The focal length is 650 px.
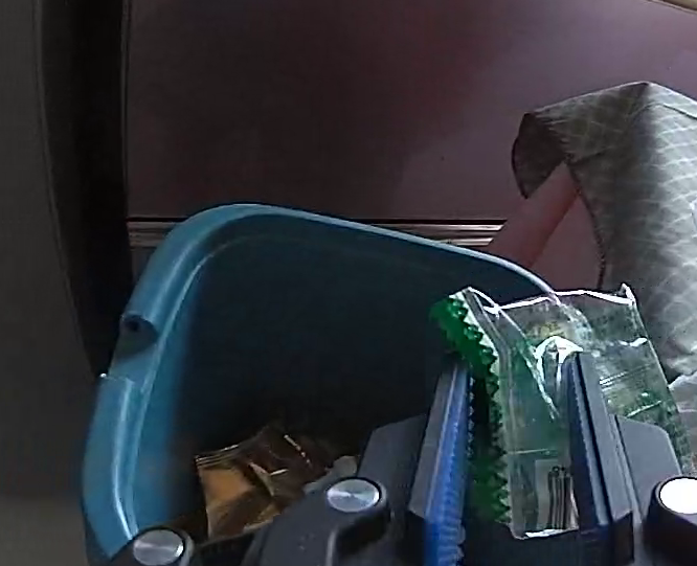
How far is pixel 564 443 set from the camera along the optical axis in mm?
113

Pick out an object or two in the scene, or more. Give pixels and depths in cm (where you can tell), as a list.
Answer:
- clear green wrapper (540,374)
- open bin (174,374): 28.0 cm
- gold wrapper (257,473): 35.2 cm

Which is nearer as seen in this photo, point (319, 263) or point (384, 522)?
point (384, 522)

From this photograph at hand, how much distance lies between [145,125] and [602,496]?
0.500m

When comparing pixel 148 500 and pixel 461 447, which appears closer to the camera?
pixel 461 447

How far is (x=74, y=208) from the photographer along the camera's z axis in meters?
0.506

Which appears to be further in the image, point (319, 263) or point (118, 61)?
point (118, 61)

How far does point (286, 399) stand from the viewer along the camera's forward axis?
0.370 m

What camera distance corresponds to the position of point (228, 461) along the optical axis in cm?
35.7

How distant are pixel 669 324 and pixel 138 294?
21.5cm

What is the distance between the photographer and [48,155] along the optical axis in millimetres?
402

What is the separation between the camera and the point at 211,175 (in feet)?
1.856

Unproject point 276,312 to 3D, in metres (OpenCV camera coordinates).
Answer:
(-0.037, 0.015, 0.329)

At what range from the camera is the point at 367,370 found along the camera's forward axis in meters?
0.356

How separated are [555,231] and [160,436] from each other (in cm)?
30.0

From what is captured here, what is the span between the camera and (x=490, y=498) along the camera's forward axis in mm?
116

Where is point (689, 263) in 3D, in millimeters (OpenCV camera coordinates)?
(151, -7, 259)

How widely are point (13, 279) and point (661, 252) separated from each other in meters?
0.463
